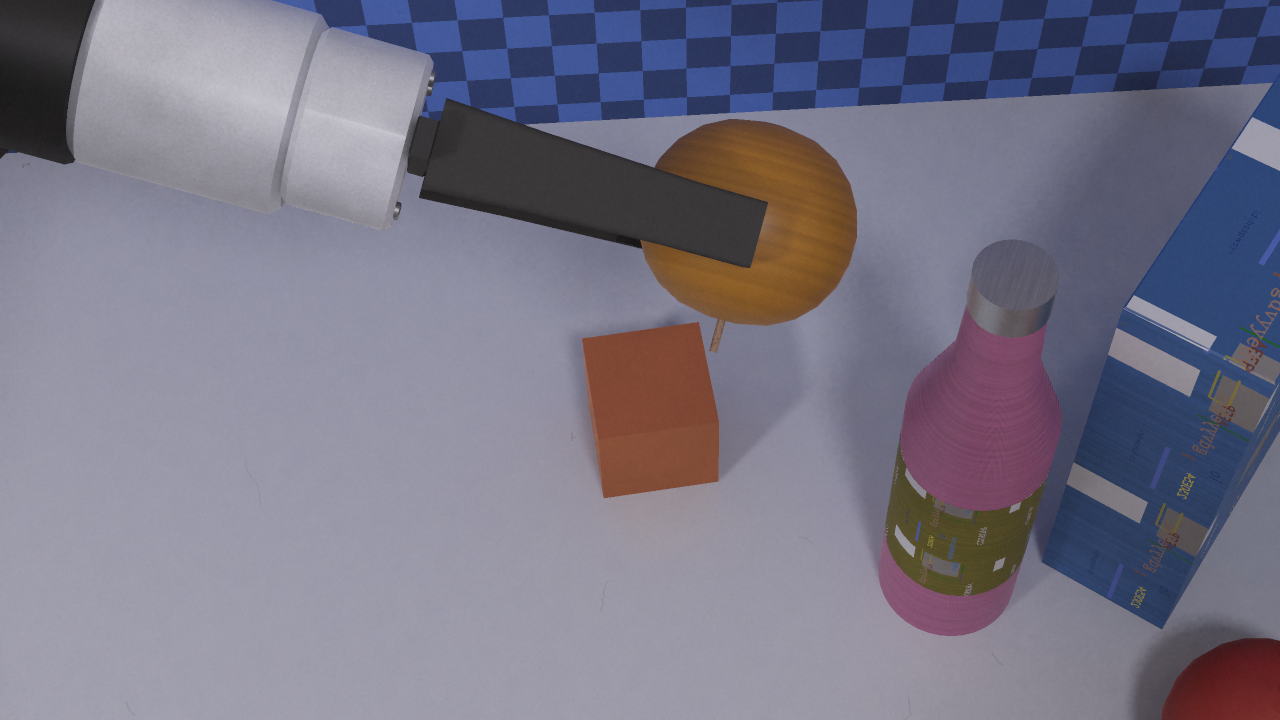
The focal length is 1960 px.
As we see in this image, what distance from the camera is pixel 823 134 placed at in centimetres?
100.7

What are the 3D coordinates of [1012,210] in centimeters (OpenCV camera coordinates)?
(18.6, -7.5, 97.7)

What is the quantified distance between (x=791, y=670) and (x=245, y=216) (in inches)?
14.36

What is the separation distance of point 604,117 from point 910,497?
32.3 cm

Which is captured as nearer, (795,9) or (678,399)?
(678,399)

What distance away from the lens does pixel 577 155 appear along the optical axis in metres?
0.54

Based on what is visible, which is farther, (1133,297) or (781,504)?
(781,504)

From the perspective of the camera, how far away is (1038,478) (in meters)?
0.75

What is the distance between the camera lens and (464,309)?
954 mm

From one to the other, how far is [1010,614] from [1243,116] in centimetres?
31.6

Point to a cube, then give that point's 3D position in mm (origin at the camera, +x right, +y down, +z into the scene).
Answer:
(652, 409), at (5, 22, 858)

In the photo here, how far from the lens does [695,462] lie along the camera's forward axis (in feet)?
2.89

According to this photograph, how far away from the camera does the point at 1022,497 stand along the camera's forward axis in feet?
2.48

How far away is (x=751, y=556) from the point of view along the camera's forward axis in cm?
87.7

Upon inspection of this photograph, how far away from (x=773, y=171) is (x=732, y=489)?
345 millimetres

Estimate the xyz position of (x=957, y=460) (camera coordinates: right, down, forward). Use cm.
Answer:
(11.9, 3.8, 73.5)

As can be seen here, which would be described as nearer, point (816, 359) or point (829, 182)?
point (829, 182)

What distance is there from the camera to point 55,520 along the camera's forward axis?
0.90 m
